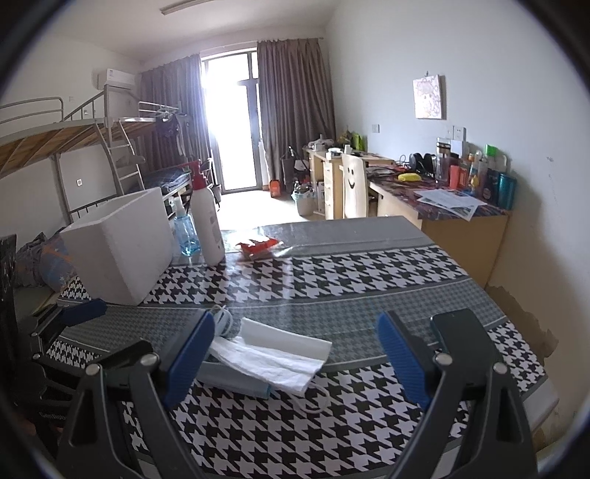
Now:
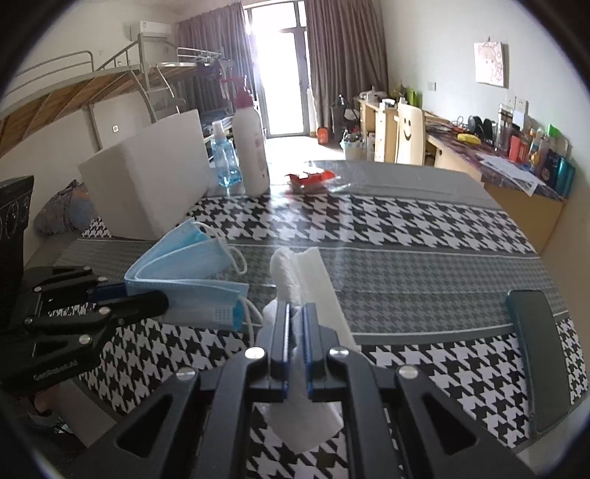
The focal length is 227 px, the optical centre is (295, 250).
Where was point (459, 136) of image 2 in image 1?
[400, 177]
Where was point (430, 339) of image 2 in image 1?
[358, 365]
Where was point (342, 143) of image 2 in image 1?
[293, 194]
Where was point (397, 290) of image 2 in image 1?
[329, 332]
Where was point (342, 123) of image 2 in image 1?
[293, 174]
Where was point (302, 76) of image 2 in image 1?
[253, 129]
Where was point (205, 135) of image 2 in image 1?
[163, 193]
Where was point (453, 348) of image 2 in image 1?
[379, 369]
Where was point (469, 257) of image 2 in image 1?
[395, 295]
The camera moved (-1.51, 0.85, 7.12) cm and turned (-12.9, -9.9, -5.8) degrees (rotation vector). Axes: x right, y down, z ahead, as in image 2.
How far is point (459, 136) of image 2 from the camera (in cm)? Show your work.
Same point in image 1: (400, 177)
Lens distortion: too large to triangulate
Depth ≈ 67.2 cm
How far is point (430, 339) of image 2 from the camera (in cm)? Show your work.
Same point in image 1: (358, 365)
Lens distortion: too large to triangulate
Depth ≈ 15.1 cm
